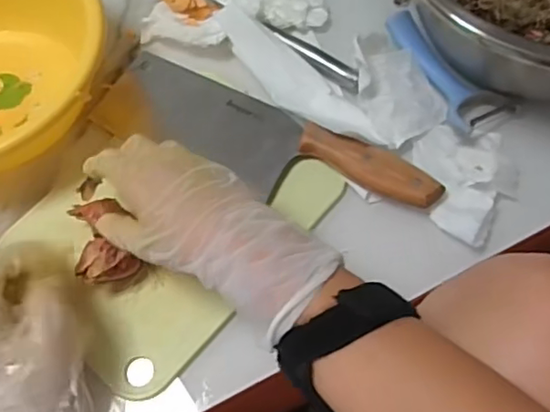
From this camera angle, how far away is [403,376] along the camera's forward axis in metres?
0.268

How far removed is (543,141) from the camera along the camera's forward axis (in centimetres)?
58.2

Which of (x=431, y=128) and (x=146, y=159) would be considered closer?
(x=146, y=159)

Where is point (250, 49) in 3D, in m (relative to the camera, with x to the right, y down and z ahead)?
(-0.021, -0.134, 0.503)

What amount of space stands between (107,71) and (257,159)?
17.1 cm

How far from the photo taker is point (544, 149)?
58.5cm

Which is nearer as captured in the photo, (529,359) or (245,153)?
(529,359)

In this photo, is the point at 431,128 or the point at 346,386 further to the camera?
the point at 431,128

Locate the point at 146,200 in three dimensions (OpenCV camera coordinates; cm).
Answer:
(-8.0, -0.3, 36.2)

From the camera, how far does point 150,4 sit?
22.02 inches

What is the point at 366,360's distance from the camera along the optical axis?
10.96 inches

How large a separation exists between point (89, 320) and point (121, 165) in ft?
0.419

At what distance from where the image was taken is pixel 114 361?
16.55 inches

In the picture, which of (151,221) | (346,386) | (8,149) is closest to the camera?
(346,386)

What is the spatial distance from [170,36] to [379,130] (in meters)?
0.206

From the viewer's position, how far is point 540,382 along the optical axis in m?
0.303

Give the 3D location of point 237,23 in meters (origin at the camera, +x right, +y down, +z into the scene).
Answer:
(-0.032, -0.157, 0.503)

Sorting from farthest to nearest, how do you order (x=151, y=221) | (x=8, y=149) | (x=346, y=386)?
(x=8, y=149)
(x=151, y=221)
(x=346, y=386)

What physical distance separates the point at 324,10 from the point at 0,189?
319 mm

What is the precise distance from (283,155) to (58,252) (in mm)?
183

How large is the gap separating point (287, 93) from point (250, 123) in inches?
1.64

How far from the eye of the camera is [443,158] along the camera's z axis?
18.42 inches

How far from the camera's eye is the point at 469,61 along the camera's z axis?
0.478m
